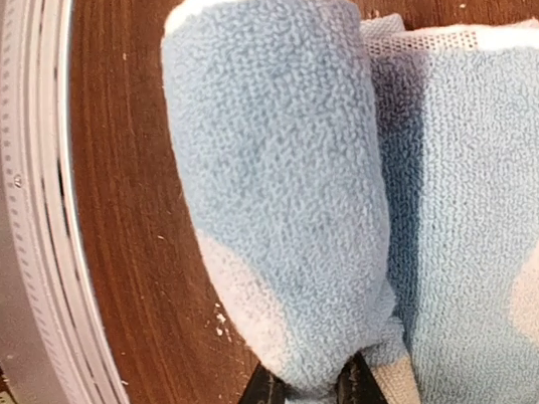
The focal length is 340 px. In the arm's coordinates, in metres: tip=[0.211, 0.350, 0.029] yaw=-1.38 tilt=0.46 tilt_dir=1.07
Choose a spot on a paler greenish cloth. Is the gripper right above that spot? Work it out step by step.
Paler greenish cloth: pixel (404, 195)
Going straight down, the gripper lands at: (336, 322)
Offset right in the picture ~ 0.023 m
Offset up in the picture ~ 0.050 m
Picture right, in the arm's axes = (cos(yaw), sin(yaw)) = (cos(-1.38), sin(-1.38)) = (0.190, -0.982)
Picture up, in the arm's axes = (-sin(yaw), cos(yaw)) = (0.982, 0.190)
Move = offset right * picture right + offset up * picture up = 0.023 * (0.190, -0.982) + 0.050 * (0.982, 0.190) = (0.053, -0.013) m
Target = tip + move = (0.211, 0.350) + (0.053, -0.013) = (0.264, 0.337) m
Distance to move = sqrt(0.053**2 + (-0.013)**2) = 0.055 m
Lined up (within 0.02 m)? 0.055 >= 0.02, so no
